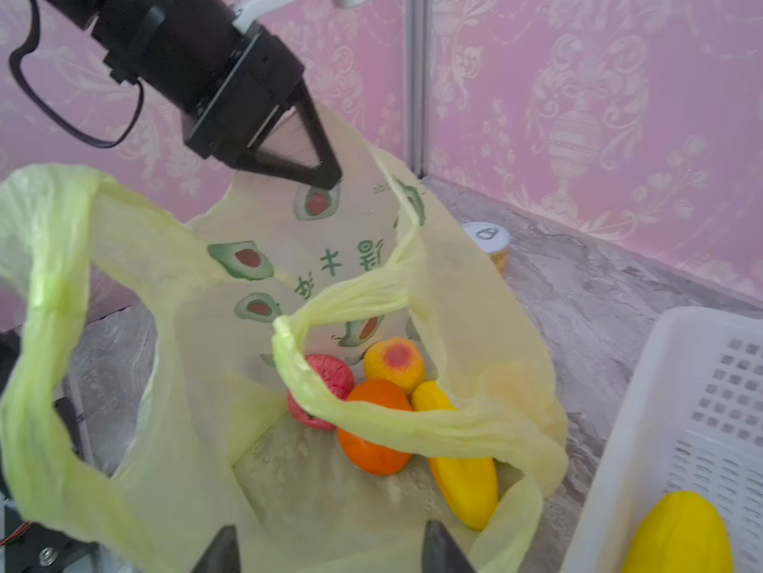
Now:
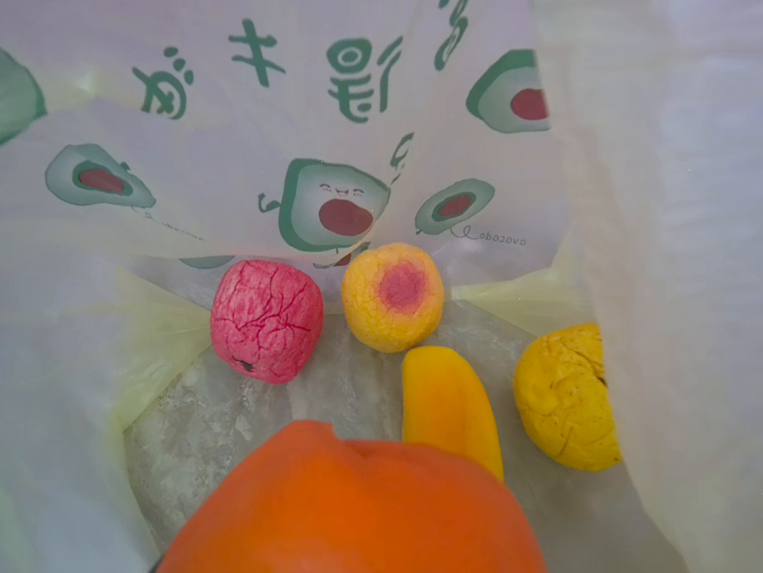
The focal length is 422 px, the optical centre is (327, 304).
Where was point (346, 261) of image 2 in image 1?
[367, 349]
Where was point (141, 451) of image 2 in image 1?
[240, 457]
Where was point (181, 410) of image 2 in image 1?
[266, 437]
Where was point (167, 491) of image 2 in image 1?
[254, 480]
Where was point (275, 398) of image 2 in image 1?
[324, 433]
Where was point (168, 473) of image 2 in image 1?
[255, 470]
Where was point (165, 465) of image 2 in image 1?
[253, 466]
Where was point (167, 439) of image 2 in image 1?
[256, 452]
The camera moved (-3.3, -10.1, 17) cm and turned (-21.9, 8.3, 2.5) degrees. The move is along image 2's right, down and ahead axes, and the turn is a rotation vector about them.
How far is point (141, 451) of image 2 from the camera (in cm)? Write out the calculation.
In image 1: (240, 457)
Lens distortion: small, but non-square pixels can throw off triangulation
Depth ~ 25.9 cm
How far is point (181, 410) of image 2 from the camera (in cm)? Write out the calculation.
In image 1: (266, 437)
Lens distortion: small, but non-square pixels can throw off triangulation
Depth ~ 27.0 cm
